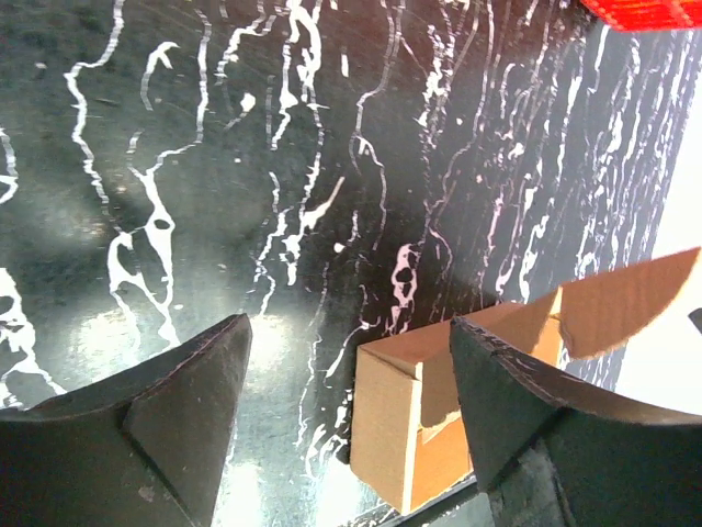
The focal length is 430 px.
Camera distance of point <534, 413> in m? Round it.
0.08
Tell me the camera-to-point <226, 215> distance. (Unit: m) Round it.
0.19
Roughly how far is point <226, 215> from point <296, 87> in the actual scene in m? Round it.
0.07
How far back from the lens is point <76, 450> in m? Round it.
0.06
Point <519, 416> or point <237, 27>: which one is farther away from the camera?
point <237, 27>
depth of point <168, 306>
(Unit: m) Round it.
0.19
